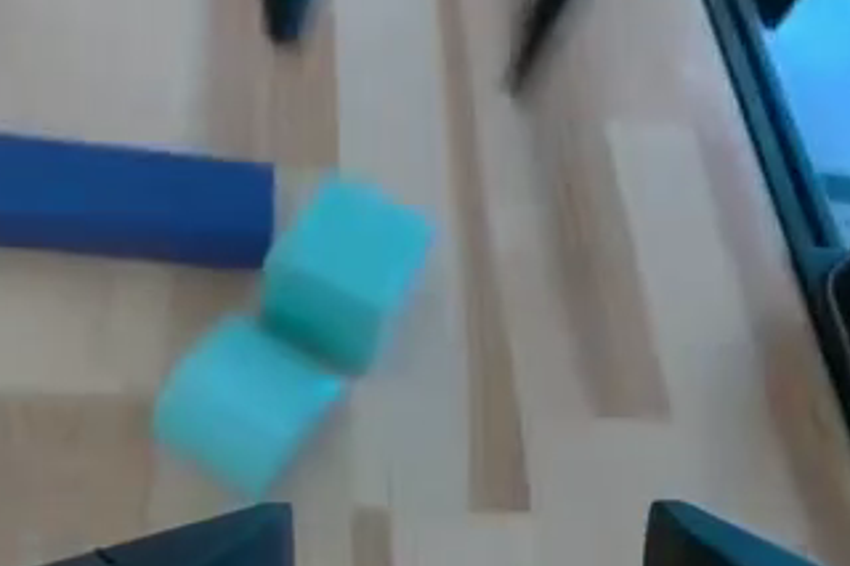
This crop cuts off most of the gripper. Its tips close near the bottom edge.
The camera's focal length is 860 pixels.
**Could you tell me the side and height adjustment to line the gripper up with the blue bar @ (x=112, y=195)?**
Left: 0.080m, up: 0.029m.

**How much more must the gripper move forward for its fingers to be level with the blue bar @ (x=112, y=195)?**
0.122m.

